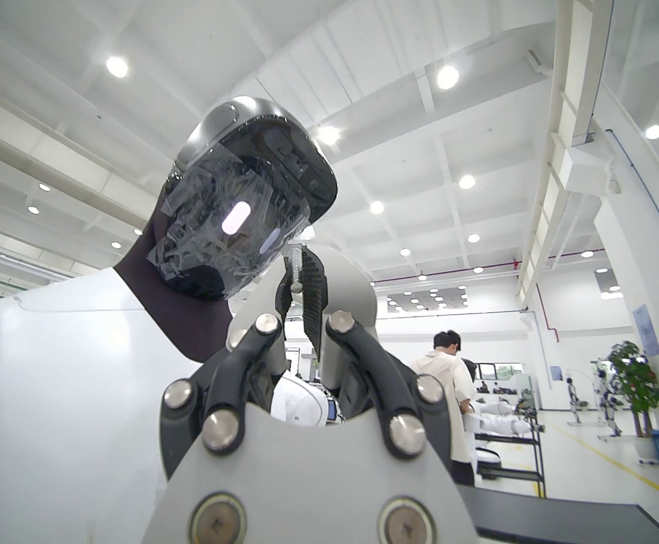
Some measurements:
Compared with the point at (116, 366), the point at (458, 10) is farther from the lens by 1.83 m.
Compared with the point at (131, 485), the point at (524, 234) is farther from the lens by 4.36 m.
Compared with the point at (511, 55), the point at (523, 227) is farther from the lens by 1.89 m.
